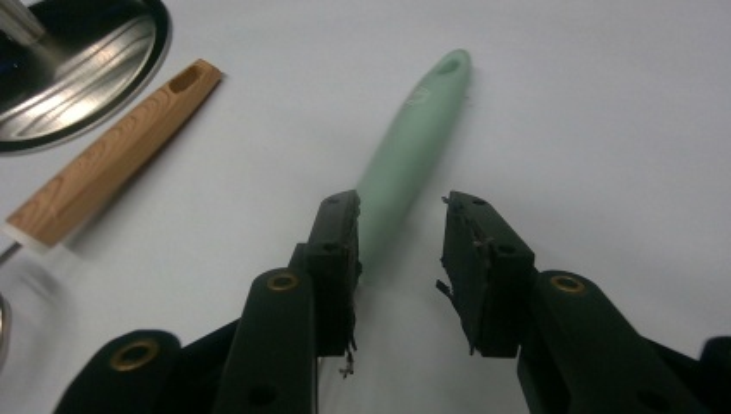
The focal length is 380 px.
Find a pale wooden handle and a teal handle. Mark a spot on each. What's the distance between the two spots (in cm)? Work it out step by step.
Pale wooden handle: at (92, 176), depth: about 16.5 cm
Teal handle: at (399, 168), depth: about 16.2 cm
Offset across the image: about 13.6 cm
Depth offset = 16.5 - 16.2 = 0.3 cm
Straight-line distance = sqrt(offset across the image^2 + depth offset^2) = sqrt(13.6^2 + 0.3^2) = 13.6 cm
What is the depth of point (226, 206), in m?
0.176
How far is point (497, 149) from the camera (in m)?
0.172
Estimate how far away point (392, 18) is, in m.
0.220
